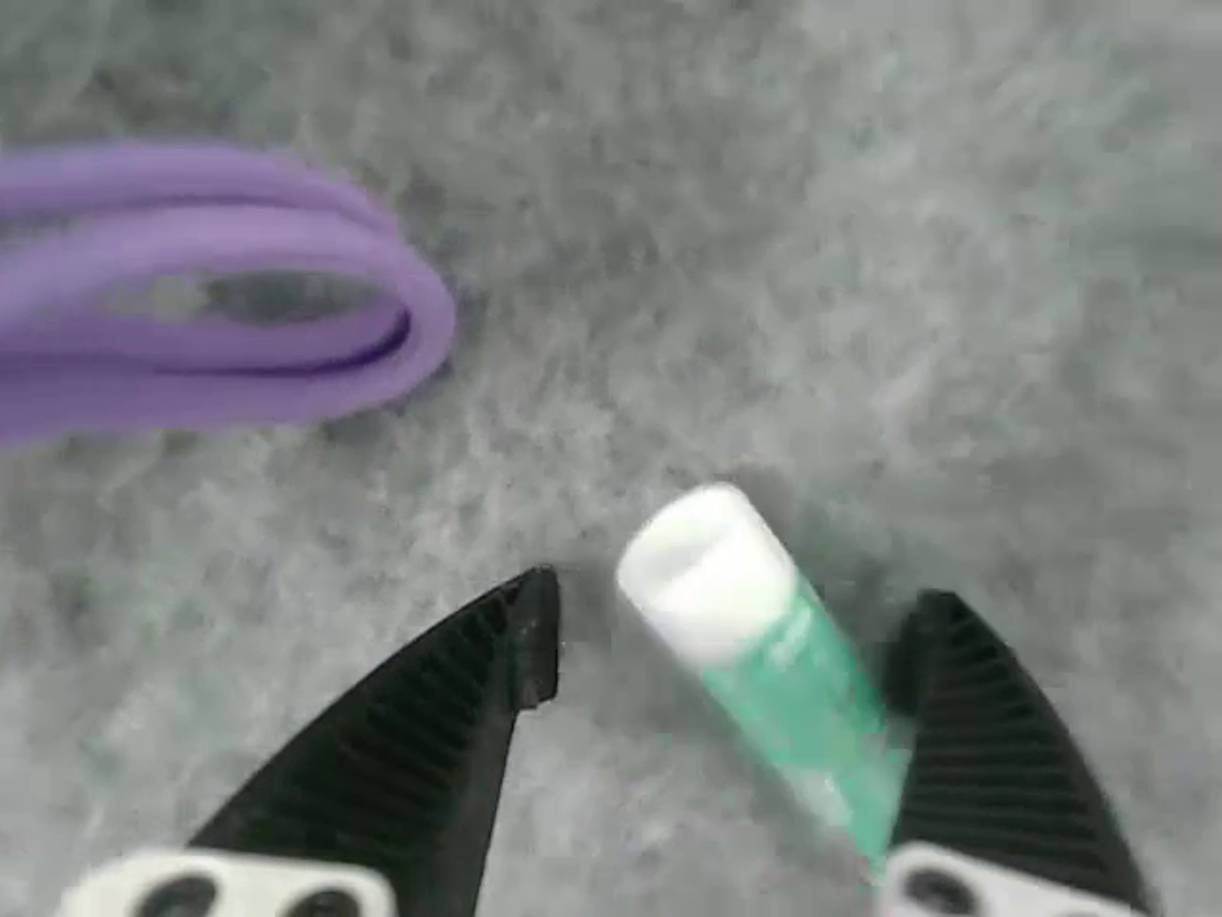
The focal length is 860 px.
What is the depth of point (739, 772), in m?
0.136
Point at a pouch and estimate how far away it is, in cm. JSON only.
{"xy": [230, 396], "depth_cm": 10.0}
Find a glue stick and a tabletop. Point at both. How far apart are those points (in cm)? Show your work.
Glue stick: at (764, 640), depth ≈ 10.5 cm
Tabletop: at (993, 251), depth ≈ 11.0 cm
Gap in the image plane ≈ 5.7 cm
Depth gap = 11.0 - 10.5 = 0.5 cm
Straight-line distance = √(gap in the image plane² + depth gap²) = √(5.7² + 0.5²) = 5.7 cm
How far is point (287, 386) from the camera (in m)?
0.102
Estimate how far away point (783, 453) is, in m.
0.118
